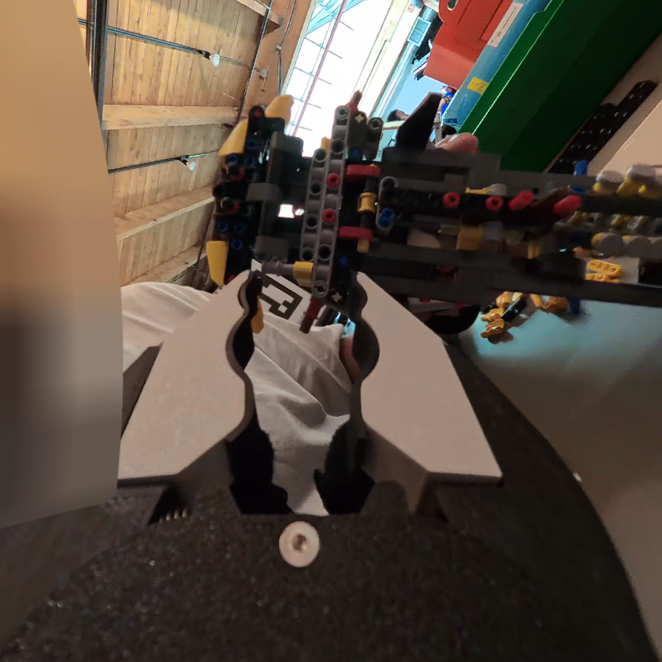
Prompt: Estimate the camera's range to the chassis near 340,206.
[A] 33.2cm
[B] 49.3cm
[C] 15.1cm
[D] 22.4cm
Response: [C] 15.1cm

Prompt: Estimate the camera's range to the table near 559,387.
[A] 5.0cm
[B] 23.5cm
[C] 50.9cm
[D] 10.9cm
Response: [B] 23.5cm

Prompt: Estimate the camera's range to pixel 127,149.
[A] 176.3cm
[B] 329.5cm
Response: [B] 329.5cm

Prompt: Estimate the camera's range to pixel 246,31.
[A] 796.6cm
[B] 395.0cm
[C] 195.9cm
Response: [B] 395.0cm

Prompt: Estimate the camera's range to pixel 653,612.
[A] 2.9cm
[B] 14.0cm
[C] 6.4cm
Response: [B] 14.0cm

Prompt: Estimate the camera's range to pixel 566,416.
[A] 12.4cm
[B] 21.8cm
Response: [B] 21.8cm

